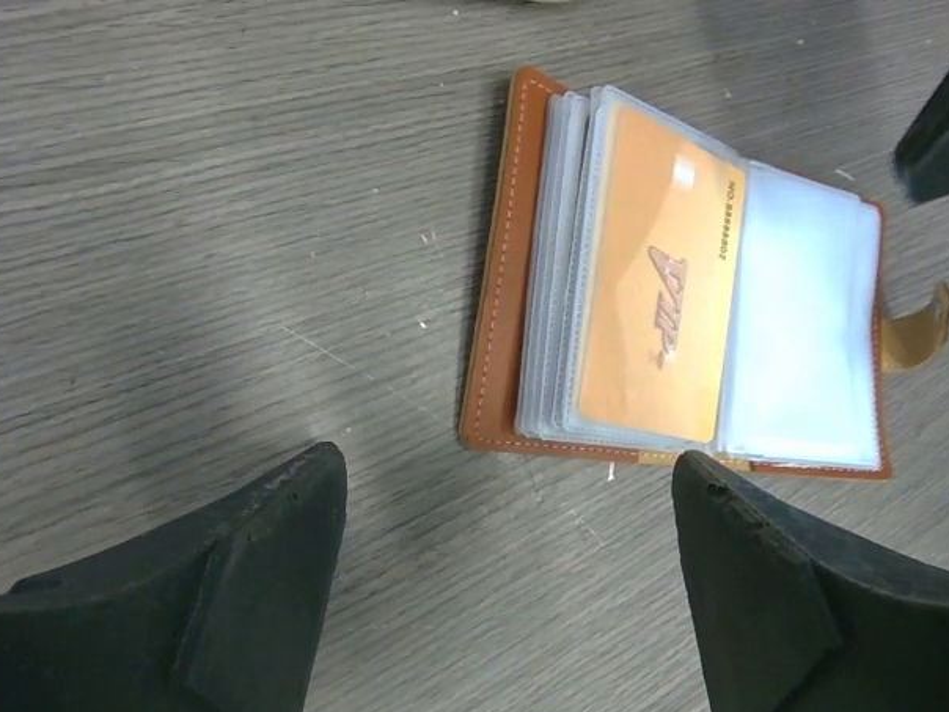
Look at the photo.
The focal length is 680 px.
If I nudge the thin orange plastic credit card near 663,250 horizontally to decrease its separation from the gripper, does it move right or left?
left
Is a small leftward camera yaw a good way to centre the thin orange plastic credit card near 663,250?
no
